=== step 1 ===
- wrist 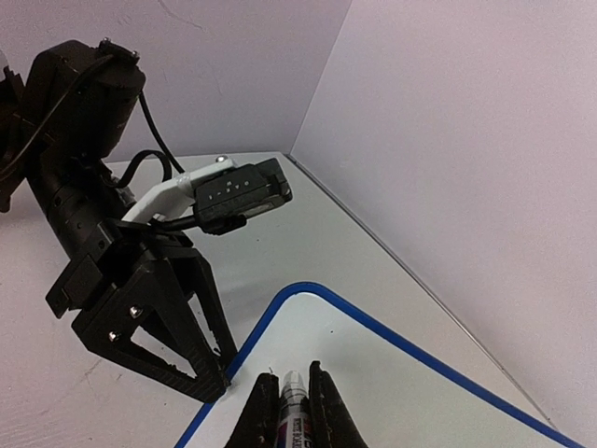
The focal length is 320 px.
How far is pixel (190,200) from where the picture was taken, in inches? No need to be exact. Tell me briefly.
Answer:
The image puts pixel (190,200) at a depth of 7 inches.
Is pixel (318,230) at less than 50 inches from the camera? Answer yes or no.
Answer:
yes
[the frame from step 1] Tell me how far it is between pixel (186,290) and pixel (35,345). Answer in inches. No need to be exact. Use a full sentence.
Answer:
The vector from pixel (186,290) to pixel (35,345) has a length of 8 inches.
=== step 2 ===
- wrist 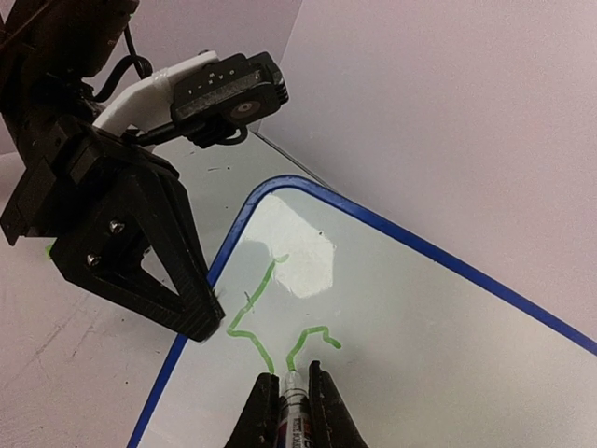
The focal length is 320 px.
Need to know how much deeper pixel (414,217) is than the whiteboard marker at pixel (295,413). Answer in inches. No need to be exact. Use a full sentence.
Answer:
The difference in camera distance, pixel (414,217) minus the whiteboard marker at pixel (295,413), is 19 inches.
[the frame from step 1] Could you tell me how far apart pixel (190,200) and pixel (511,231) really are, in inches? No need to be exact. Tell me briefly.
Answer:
As the crow flies, pixel (190,200) to pixel (511,231) is 19 inches.
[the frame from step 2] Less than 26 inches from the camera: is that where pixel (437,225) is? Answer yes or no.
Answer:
yes
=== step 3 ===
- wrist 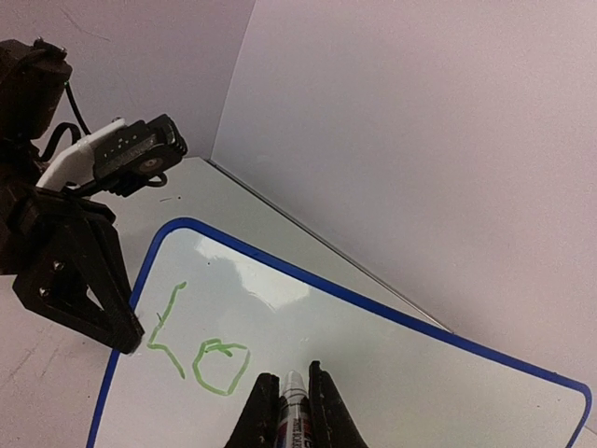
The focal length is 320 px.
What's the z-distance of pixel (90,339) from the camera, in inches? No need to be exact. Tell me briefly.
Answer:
Along the camera's viewing axis, pixel (90,339) is 11 inches out.
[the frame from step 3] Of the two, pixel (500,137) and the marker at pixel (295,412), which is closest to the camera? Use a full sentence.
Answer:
Checking pixel (500,137) against the marker at pixel (295,412), the one with less depth is the marker at pixel (295,412).
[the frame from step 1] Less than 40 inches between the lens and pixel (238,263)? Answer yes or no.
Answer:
yes
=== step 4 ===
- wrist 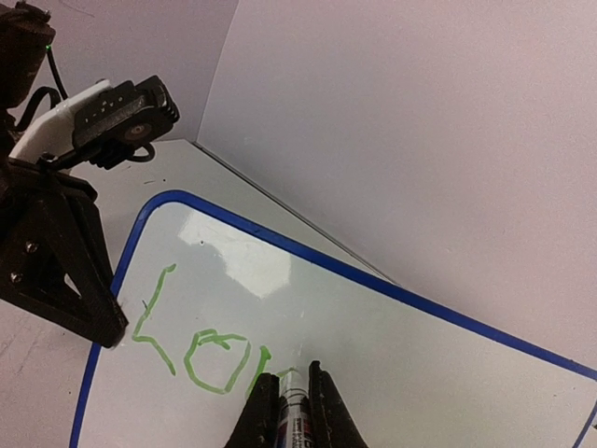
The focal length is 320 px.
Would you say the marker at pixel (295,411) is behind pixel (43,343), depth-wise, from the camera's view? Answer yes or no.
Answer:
no
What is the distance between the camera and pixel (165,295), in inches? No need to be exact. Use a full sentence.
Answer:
From the viewpoint of this photo, pixel (165,295) is 5 inches away.
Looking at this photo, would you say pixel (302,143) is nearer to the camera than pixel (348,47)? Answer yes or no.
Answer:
no
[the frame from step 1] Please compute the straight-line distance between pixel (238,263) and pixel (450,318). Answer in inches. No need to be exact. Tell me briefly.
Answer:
The estimated distance from pixel (450,318) to pixel (238,263) is 15 inches.
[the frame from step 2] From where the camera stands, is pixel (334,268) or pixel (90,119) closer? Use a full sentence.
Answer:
Between pixel (334,268) and pixel (90,119), the lens is nearest to pixel (334,268).
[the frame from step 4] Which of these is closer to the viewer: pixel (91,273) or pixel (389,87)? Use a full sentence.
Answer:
For pixel (91,273) versus pixel (389,87), closer to the camera is pixel (91,273).
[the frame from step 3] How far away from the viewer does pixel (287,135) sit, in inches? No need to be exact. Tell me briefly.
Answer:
The camera's distance to pixel (287,135) comes out to 26 inches.
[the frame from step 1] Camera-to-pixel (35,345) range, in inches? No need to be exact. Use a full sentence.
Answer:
By my estimate, pixel (35,345) is 9 inches from the camera.
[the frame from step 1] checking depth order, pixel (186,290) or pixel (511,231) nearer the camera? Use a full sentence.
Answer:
Looking at pixel (186,290) and pixel (511,231), the camera sits closer to pixel (186,290).
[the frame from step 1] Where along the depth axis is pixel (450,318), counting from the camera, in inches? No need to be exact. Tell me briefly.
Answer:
The z-distance from the camera to pixel (450,318) is 20 inches.
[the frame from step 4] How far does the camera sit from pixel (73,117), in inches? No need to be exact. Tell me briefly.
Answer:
The camera depth at pixel (73,117) is 5 inches.
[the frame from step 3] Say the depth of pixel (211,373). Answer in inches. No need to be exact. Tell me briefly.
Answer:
Pixel (211,373) appears at a camera distance of 6 inches.
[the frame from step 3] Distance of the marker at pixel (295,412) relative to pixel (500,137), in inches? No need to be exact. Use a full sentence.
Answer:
Pixel (500,137) and the marker at pixel (295,412) sit about 19 inches from each other.
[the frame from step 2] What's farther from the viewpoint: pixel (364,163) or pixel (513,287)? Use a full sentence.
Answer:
Of pixel (364,163) and pixel (513,287), the camera is farther from pixel (364,163).
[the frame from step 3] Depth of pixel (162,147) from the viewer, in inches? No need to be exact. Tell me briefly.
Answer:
The z-distance from the camera to pixel (162,147) is 7 inches.
